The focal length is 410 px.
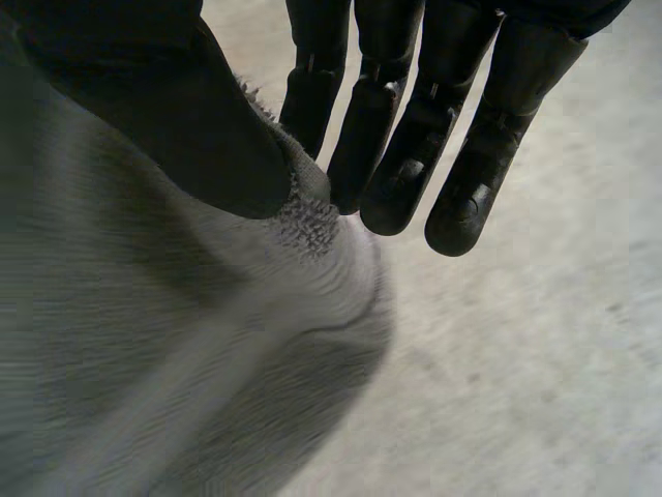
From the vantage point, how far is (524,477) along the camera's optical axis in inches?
20.18

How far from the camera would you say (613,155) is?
737 mm

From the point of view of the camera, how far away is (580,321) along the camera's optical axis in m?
0.603

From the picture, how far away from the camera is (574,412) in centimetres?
54.8

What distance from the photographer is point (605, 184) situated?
71.0cm

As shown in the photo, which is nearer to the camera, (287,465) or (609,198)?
(287,465)

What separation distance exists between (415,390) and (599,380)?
0.264 m

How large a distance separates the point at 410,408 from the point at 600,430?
0.844 ft

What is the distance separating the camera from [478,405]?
547 mm

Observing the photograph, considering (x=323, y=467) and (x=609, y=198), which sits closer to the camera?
(x=323, y=467)

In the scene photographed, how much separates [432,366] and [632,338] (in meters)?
0.307

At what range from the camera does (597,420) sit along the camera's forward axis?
21.46 inches

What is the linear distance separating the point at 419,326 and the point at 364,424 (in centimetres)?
15.5

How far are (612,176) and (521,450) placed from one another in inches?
19.83

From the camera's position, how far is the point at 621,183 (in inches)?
28.02

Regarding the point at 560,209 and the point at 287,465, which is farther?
the point at 560,209

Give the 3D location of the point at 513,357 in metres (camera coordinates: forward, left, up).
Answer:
(0.577, -0.265, -0.160)

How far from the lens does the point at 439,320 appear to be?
0.595 metres

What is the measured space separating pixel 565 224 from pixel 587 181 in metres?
0.105

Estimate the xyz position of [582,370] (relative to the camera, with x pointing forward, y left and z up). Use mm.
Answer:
(573, -362, -177)

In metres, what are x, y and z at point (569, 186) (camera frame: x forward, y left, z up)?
(0.706, -0.422, 0.102)
